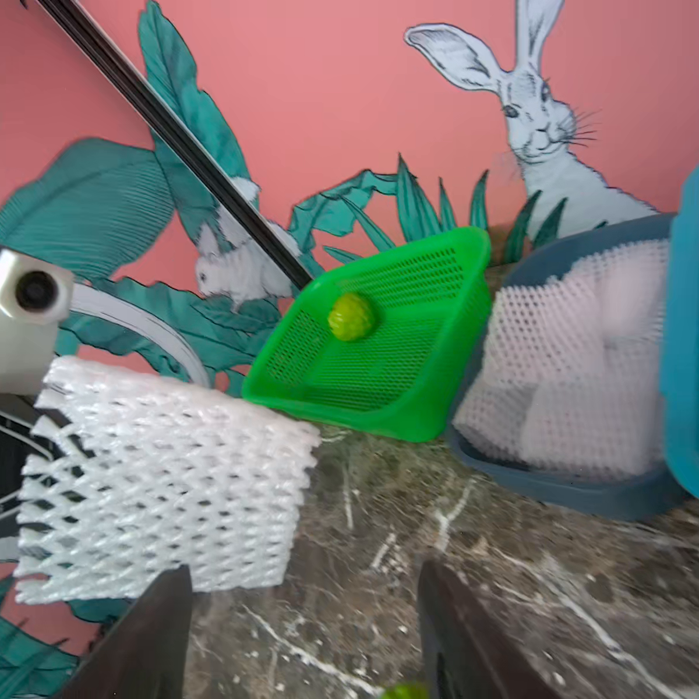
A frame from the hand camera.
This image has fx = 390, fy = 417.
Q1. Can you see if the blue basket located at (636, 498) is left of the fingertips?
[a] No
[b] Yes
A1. a

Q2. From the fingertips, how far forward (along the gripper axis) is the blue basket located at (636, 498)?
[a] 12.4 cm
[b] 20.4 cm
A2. a

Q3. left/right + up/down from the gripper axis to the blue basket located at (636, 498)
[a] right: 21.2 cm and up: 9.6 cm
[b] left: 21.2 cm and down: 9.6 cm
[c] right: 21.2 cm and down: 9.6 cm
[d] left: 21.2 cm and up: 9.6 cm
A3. c

